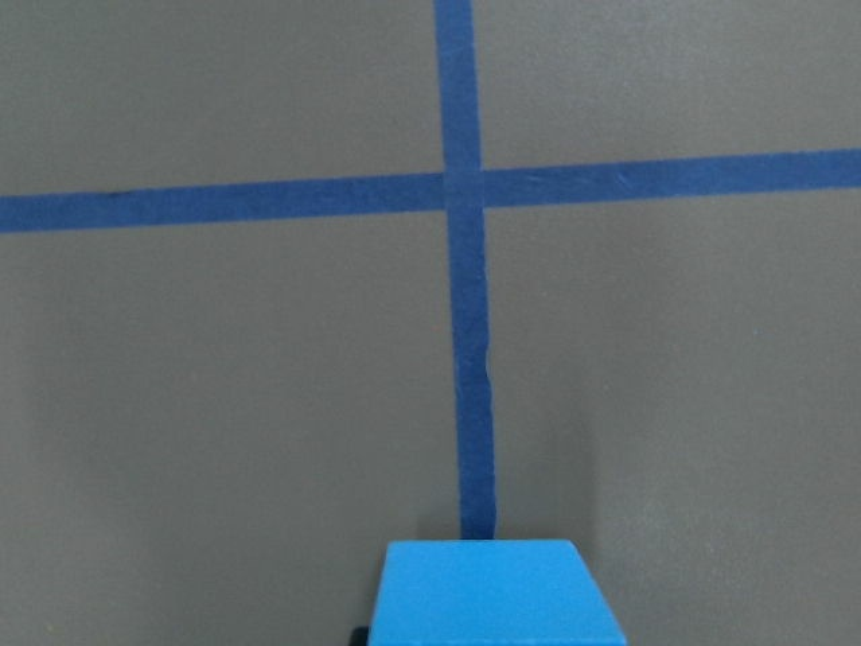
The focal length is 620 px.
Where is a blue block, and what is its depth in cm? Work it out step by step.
Position in the image: (482, 592)
Edges: (378, 592), (599, 592)
Size in the image = 599 - 378 = 221 px
Physical size ≈ 4.8 cm
Depth = focal length · physical size / size in the image = 620 · 4.8 / 221 = 13.5 cm
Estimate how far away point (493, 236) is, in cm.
16.5
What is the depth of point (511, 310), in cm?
16.6
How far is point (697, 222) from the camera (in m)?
0.163
